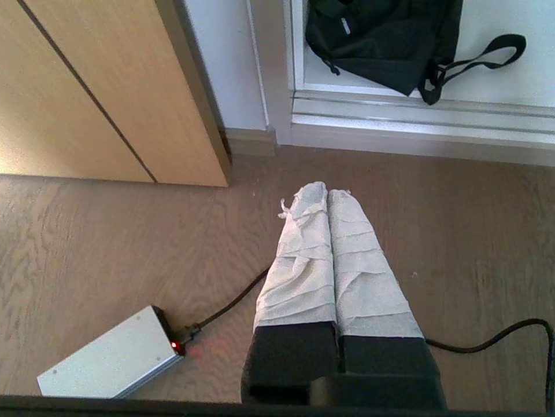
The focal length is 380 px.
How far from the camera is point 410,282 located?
0.680m

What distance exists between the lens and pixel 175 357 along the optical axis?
1.992 feet

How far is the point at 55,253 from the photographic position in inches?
29.60

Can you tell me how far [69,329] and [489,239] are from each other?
2.643ft

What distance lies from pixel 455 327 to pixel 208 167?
528mm

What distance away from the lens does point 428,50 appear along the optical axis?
2.413ft

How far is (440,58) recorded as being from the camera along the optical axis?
0.772 metres

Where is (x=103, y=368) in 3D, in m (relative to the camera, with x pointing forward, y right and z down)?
(0.600, -0.279, 0.256)

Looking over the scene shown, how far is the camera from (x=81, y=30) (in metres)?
0.440

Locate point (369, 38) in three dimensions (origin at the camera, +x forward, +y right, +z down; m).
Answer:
(0.737, 0.184, -0.337)

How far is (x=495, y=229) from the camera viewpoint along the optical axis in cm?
71.2

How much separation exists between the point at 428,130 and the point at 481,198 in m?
0.175

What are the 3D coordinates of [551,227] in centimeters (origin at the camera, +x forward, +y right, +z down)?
(70.6, 53.5, 3.7)

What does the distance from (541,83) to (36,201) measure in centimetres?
109.1

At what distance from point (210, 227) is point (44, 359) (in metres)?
0.373

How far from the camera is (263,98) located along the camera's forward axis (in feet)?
2.257

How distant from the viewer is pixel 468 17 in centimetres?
83.7

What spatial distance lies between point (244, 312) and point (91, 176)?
42.4 cm
